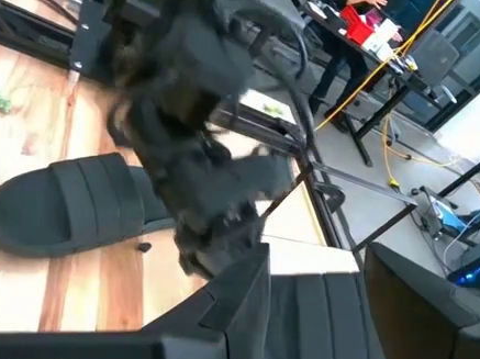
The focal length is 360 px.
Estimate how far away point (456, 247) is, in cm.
346.2
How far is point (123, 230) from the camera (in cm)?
36.7
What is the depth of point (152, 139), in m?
0.282
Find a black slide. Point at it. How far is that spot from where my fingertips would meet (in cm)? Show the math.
Where the fingertips would meet: at (321, 256), depth ≈ 10.9 cm
Black slide: at (78, 205), depth ≈ 33.5 cm
Forward = object depth − fingertip depth = 33.5 − 10.9 = 22.6 cm
Right of the fingertips ≈ -20.9 cm
Down from the fingertips ≈ -0.9 cm
Total distance = √(forward² + right² + down²) = √(22.6² + (-20.9)² + (-0.9)²) = 30.8 cm
